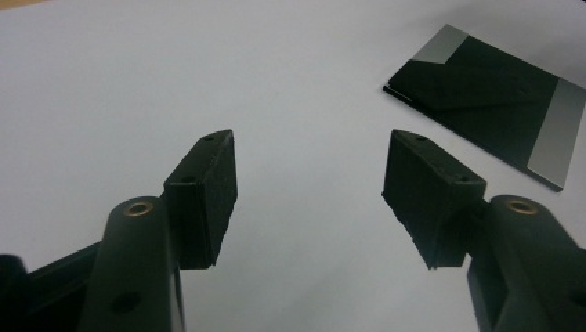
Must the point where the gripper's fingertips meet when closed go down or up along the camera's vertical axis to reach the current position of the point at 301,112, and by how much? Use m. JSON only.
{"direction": "up", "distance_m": 0.039}

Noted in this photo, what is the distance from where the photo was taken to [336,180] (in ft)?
0.692

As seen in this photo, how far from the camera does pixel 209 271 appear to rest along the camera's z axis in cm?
16.4

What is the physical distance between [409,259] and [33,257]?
0.688 ft

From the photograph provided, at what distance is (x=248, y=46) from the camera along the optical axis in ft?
0.949

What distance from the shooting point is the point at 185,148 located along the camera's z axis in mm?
210

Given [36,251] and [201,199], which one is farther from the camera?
[36,251]

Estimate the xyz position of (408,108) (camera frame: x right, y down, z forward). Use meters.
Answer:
(0.102, -0.051, 0.265)

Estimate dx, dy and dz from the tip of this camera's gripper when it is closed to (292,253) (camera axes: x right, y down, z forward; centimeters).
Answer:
(-0.5, 5.6, 6.8)

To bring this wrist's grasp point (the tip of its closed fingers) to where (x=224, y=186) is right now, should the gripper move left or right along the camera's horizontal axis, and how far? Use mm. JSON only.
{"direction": "left", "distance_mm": 27}

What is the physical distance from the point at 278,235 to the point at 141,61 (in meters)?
0.196

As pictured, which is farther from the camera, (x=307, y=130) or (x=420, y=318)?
(x=307, y=130)

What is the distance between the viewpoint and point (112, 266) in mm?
58

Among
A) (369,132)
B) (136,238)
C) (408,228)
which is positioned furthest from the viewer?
(369,132)

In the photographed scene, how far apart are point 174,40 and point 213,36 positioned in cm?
3.6

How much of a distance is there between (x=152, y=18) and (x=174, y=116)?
0.458 feet

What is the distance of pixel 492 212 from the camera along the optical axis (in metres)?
0.072

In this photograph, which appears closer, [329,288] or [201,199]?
[201,199]

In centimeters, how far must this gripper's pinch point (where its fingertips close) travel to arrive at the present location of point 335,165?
11.4

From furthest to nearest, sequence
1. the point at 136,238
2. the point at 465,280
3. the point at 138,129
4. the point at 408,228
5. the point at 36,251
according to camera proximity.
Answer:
the point at 138,129
the point at 465,280
the point at 36,251
the point at 408,228
the point at 136,238

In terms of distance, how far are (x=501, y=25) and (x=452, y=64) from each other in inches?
5.87

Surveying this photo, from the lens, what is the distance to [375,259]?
18.1 centimetres

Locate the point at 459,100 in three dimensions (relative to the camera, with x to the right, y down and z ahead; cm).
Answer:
(15.0, -5.9, 26.9)

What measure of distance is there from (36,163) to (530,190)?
0.347m

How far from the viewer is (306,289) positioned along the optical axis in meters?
0.165

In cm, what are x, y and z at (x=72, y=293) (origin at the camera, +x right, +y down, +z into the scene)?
(-4.7, 2.7, 6.4)

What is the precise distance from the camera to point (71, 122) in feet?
0.692
